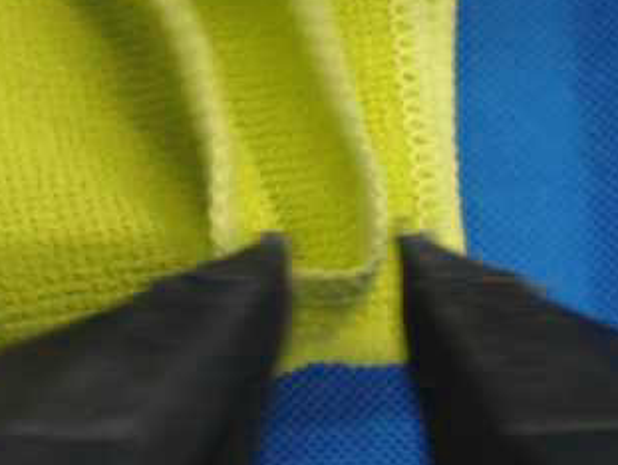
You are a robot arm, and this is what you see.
Q1. Can you tell how far the point at (8,307) is from the camera, in inches? Digits only.
A1. 5

Q2. Find the distance between the point at (303,130) and the camera. In inches, please. Digits only.
A2. 6

Q3. Camera-to-point at (340,74) range, in inches? Digits only.
A3. 6

Q4. which one is more distant the point at (235,358) or the point at (283,330)
A4. point at (283,330)

Q5. How far from the camera would you say the point at (380,326) is, in inches? Digits only.
A5. 6

Q6. The point at (233,142) is how far from the point at (283,330), in inches? Digits only.
A6. 1

Q7. Camera distance of the point at (233,142), in inches? Digits only.
A7. 6

Q8. Please determine how far apart the point at (8,307) and the point at (235,358) are. In inches, please. Digits only.
A8. 1

